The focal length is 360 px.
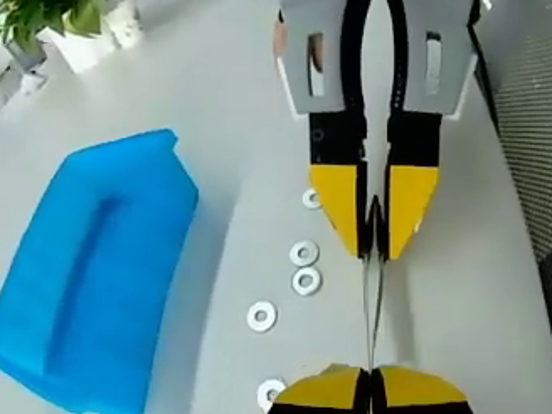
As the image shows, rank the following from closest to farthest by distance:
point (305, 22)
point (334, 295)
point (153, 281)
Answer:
point (305, 22), point (334, 295), point (153, 281)

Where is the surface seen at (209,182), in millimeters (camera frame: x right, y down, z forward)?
(-48, -17, 252)

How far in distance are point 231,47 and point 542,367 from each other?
0.423m

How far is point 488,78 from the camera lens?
232 mm

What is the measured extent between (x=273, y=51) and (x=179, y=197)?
0.703ft

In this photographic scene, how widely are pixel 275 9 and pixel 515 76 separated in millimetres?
353

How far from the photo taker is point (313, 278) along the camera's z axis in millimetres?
177

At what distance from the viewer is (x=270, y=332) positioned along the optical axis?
0.168 meters

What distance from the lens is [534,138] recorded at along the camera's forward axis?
0.608ft

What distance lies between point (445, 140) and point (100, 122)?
38.6cm

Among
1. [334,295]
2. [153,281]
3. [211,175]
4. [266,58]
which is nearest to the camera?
[334,295]

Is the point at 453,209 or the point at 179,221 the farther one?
the point at 179,221

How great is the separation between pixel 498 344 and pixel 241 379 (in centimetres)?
12.1

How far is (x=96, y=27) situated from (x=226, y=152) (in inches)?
17.19

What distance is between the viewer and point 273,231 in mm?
206

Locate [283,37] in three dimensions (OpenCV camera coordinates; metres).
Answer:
(0.000, -0.071, 0.139)

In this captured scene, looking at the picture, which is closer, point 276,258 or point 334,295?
point 334,295

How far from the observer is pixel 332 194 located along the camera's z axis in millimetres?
151

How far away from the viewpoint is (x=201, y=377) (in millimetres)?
165

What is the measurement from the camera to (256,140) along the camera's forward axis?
26.3 centimetres

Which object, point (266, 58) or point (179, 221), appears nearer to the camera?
point (179, 221)

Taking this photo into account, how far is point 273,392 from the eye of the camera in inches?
5.89

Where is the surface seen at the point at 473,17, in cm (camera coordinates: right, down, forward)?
(7.7, -8.0, 11.5)
